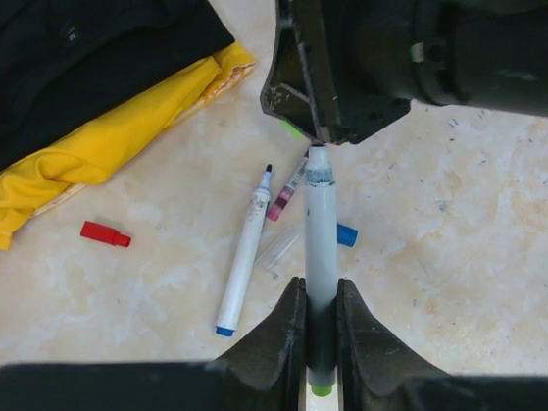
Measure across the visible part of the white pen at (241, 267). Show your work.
True size ≈ 13.9 cm
Edges: (223, 336), (270, 164)
Size in pixels = √((270 - 223)² + (336 - 164)²) = 178 px
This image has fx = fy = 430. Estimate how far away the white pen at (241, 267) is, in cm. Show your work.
Depth = focal length × true size / size in pixels = 430 × 13.9 / 178 = 33.6 cm
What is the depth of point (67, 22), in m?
0.318
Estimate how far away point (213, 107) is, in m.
0.357
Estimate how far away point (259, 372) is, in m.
0.075
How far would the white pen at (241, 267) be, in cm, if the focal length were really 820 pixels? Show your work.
Depth = focal length × true size / size in pixels = 820 × 13.9 / 178 = 64.0 cm
